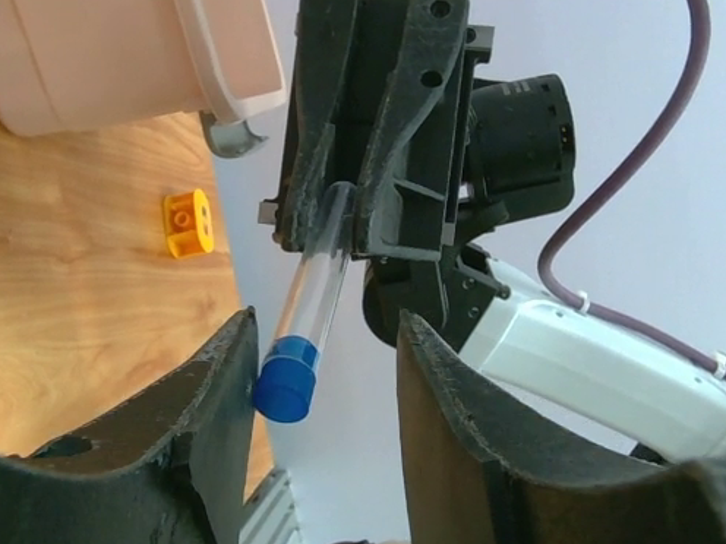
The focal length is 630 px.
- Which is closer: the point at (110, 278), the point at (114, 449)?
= point at (114, 449)
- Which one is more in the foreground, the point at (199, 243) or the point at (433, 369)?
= point at (433, 369)
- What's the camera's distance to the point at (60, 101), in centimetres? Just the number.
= 34.8
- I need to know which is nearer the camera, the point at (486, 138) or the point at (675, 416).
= point at (486, 138)
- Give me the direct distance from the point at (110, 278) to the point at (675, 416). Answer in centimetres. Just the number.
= 38.7
